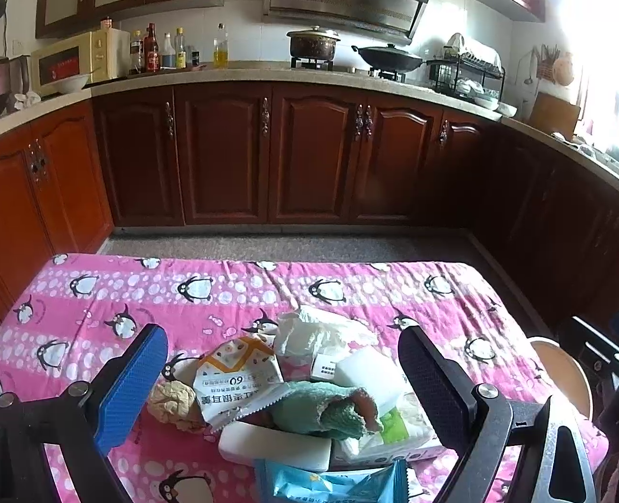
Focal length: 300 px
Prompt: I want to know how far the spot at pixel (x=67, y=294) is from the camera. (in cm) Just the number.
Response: 33.6

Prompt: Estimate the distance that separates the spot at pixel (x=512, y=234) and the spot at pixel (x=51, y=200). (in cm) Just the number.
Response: 203.7

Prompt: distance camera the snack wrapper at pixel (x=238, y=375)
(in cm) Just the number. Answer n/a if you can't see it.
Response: 26.3

